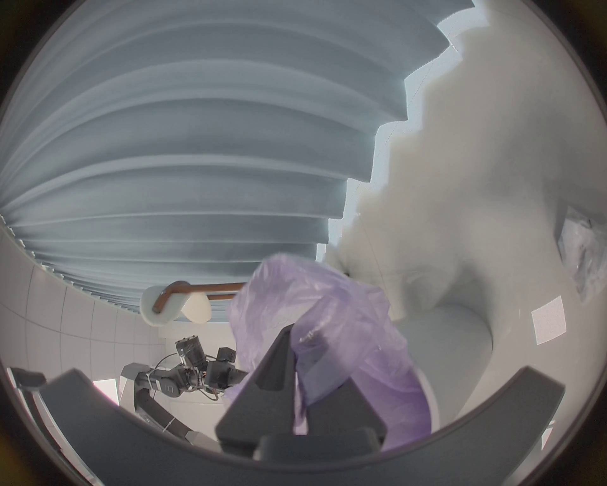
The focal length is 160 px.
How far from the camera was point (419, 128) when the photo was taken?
298 mm

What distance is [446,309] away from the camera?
24.6 centimetres

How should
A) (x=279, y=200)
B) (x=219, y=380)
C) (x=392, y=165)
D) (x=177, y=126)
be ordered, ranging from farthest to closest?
(x=279, y=200)
(x=392, y=165)
(x=177, y=126)
(x=219, y=380)

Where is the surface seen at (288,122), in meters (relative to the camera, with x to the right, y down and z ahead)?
(-0.035, -0.301, 0.355)

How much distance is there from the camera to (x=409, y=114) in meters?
0.31

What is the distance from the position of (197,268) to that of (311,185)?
2.488ft

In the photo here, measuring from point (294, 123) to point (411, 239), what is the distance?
0.41 metres

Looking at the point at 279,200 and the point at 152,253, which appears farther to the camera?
the point at 152,253

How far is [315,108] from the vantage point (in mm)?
346

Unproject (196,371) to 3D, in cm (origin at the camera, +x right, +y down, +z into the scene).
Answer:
(-23.4, 28.2, 26.1)

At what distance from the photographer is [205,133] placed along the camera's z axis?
12.10 inches

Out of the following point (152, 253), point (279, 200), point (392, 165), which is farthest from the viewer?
point (152, 253)

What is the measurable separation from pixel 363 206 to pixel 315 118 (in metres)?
0.33

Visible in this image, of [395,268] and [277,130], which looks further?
[395,268]

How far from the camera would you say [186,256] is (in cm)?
73.1

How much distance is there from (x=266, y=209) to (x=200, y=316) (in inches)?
25.39

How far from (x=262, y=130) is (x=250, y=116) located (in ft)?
0.15

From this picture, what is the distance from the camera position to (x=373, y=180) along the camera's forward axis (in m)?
0.50

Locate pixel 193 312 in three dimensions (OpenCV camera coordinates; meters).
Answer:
(-0.534, 0.338, 0.678)

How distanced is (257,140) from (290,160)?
95 mm

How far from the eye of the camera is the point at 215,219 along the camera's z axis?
60.6 centimetres

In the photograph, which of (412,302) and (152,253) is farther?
(152,253)

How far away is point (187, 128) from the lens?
0.29 meters
